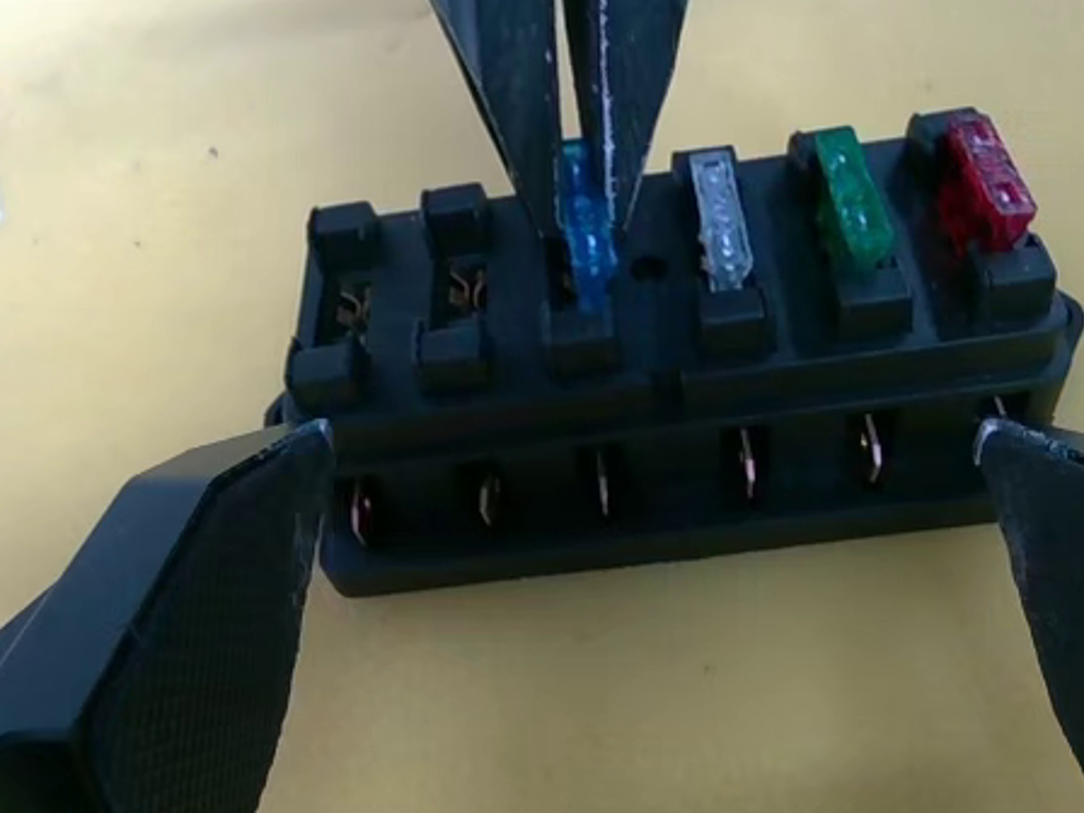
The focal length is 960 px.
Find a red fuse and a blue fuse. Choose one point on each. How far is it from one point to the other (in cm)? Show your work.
Red fuse: at (988, 206), depth ~ 10.8 cm
Blue fuse: at (584, 214), depth ~ 10.7 cm
Gap in the image plane ~ 4.6 cm
Depth gap = 10.8 - 10.7 = 0.1 cm
Distance = sqrt(gap in the image plane**2 + depth gap**2) = sqrt(4.6**2 + 0.1**2) = 4.6 cm
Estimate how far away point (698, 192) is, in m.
0.11
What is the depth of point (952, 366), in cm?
10.8
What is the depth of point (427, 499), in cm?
11.9
